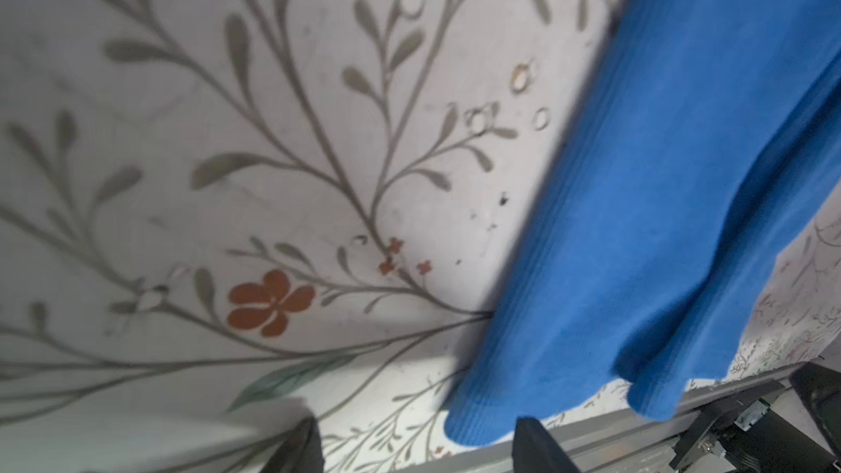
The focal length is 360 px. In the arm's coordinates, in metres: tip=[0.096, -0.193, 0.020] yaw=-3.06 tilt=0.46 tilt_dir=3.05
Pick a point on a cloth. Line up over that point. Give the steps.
Cloth: at (785, 27)
Spot straight below the gripper: (397, 392)
Gap right in the image ~ 0.106 m
Gap up in the image ~ 0.088 m
Image right, in the arm's axes = (cos(yaw), sin(yaw)) = (cos(-3.06), sin(-3.06)) = (-0.997, -0.082)
Image up, in the arm's axes = (-sin(yaw), cos(yaw)) = (0.082, -0.997)
Move = gap right * image right + gap up * image up = 0.106 * (-0.997, -0.082) + 0.088 * (0.082, -0.997) = (-0.098, -0.096) m
Target = tip + move = (0.096, -0.193) + (-0.098, -0.096) = (-0.002, -0.289) m
Distance to move = sqrt((-0.098)**2 + (-0.096)**2) = 0.137 m
Lined up to begin with (within 0.02 m)? 0.137 >= 0.02, so no
